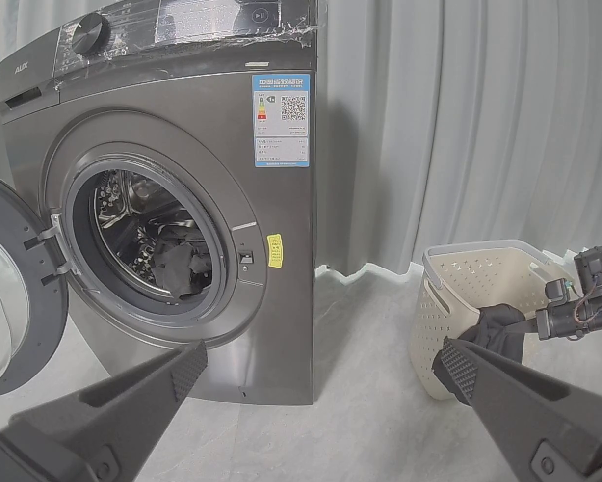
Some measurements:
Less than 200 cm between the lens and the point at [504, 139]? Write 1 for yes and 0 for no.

1

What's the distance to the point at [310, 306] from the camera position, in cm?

approx. 41.6 cm

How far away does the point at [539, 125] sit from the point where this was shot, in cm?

approx. 71.5 cm

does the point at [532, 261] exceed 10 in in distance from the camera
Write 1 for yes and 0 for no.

1

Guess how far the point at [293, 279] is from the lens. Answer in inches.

approx. 15.3 in

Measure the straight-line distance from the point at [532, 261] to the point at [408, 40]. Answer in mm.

approx. 812 mm

